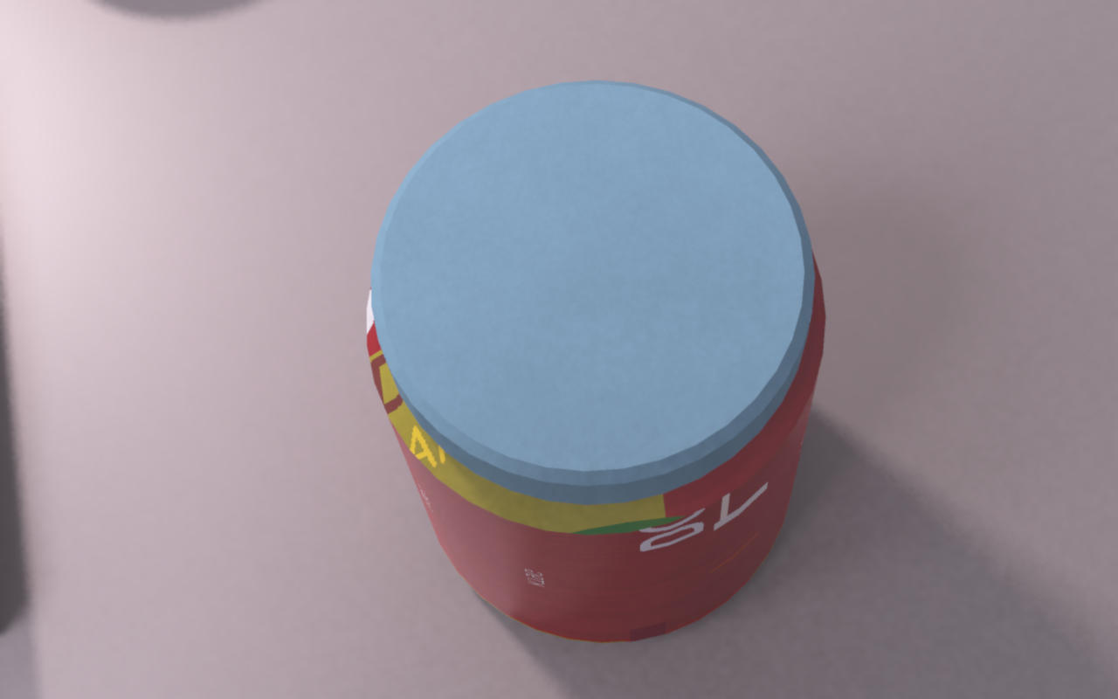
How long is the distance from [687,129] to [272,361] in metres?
0.151

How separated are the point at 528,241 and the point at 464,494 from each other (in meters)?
0.047

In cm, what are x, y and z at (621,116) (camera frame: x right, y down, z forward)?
(1.2, -4.3, 33.4)

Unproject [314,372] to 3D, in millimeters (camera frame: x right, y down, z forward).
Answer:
(-60, 6, 440)

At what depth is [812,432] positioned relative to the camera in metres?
0.428

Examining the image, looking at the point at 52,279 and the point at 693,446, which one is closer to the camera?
the point at 693,446

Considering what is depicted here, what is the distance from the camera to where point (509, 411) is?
1.027ft

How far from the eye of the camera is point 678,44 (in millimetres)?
469

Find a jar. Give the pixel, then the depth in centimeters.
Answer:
[598, 354], 31.6 centimeters

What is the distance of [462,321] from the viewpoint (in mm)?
320

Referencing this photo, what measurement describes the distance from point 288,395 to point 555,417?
0.464 feet

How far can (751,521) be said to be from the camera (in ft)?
1.178

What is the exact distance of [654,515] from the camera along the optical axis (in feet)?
1.063

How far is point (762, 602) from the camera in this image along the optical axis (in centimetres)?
41.3

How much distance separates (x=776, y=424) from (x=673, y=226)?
0.041 m

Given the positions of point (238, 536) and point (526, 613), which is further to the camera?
point (238, 536)

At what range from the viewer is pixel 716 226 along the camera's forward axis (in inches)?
12.77
